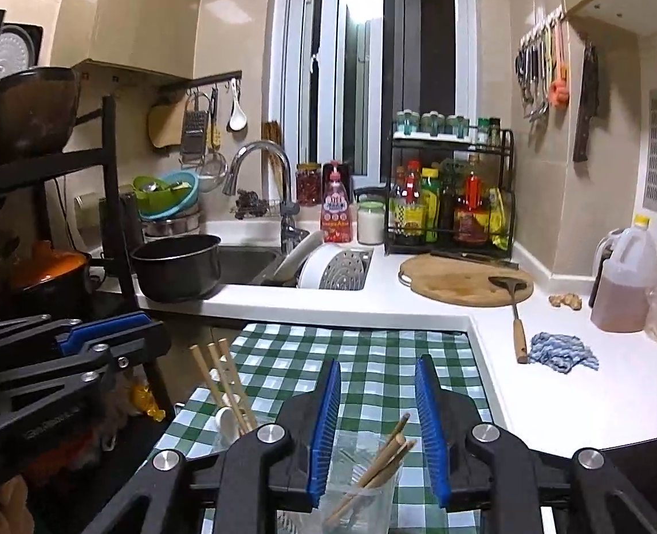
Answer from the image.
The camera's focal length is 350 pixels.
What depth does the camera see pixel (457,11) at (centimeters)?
99.4 centimeters.

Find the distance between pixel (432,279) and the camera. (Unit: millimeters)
823 millimeters.

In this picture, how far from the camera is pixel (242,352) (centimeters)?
67.0 centimeters.

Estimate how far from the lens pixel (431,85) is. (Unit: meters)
1.129 meters.

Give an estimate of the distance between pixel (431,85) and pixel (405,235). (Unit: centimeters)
58.8 centimeters.

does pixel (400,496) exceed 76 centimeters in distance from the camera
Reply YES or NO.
NO.

